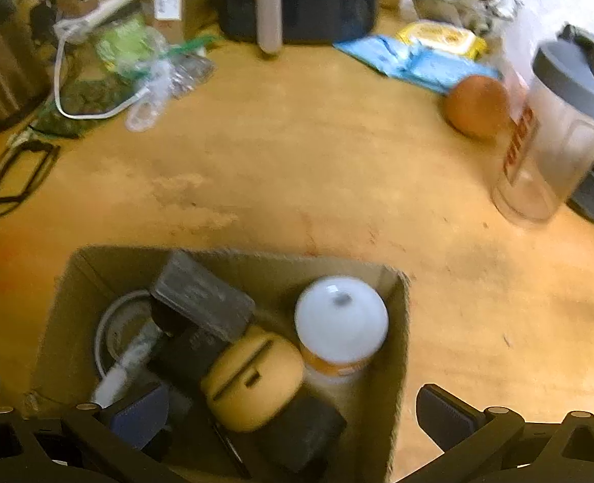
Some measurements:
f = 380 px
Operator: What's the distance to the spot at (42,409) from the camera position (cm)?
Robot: 19.1 centimeters
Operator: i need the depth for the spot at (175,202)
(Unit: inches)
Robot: 14.5 inches
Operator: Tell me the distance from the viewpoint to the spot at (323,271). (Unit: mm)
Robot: 239 millimeters
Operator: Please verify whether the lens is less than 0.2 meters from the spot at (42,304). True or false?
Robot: false
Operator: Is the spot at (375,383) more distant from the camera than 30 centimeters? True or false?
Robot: false
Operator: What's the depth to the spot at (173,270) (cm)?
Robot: 23.1 centimeters
